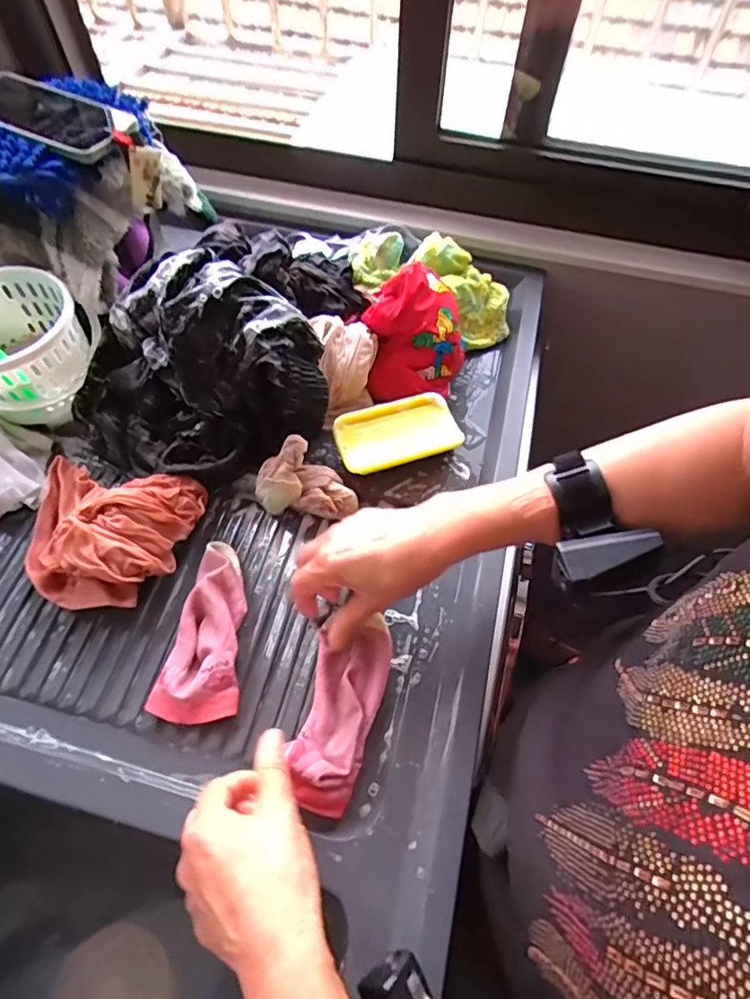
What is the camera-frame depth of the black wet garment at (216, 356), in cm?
52.5
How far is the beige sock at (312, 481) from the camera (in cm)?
49.8
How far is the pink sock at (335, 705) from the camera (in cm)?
41.9
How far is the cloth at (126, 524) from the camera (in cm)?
47.8
